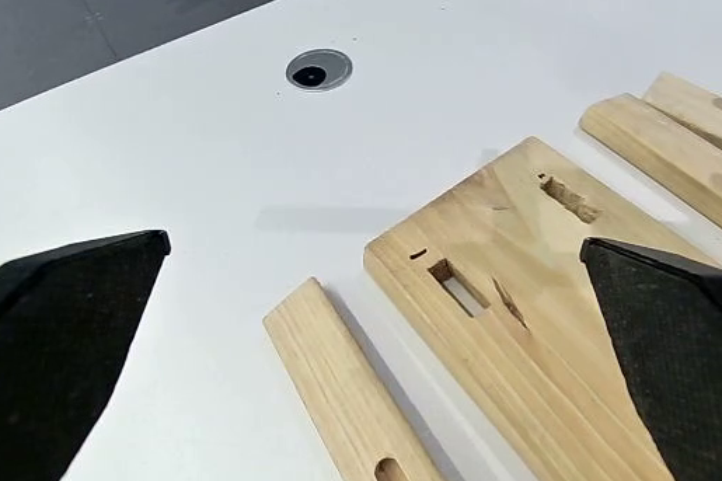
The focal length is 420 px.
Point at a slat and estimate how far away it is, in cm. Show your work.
Pixel: (390, 474)
Edges: (323, 436), (389, 394)
Span in pixels = sqrt((389 - 323)^2 + (436 - 394)^2) = 78 px
Actual span ≈ 3.4 cm
Distance from the camera = focal length * actual span / span in pixels = 420 * 3.4 / 78 = 18.3 cm
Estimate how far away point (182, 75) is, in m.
0.388
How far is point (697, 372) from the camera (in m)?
0.061
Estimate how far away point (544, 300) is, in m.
0.215
